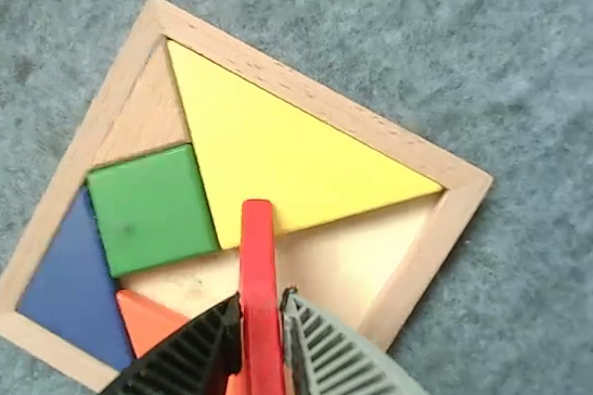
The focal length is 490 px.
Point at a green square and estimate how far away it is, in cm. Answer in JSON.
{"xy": [152, 207], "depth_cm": 15.3}
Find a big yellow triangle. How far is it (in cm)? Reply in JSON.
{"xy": [281, 152], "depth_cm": 14.8}
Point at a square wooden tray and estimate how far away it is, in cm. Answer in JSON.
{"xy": [357, 122], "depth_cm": 14.5}
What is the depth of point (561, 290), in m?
0.15
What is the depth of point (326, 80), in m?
0.15
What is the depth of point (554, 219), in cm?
14.9
